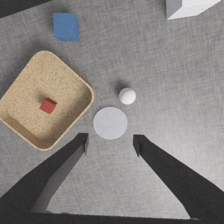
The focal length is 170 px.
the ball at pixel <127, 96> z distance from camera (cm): 38.5
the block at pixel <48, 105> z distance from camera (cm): 39.1
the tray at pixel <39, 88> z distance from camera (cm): 40.7
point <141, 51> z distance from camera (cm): 40.1
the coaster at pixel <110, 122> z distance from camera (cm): 43.5
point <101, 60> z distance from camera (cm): 40.2
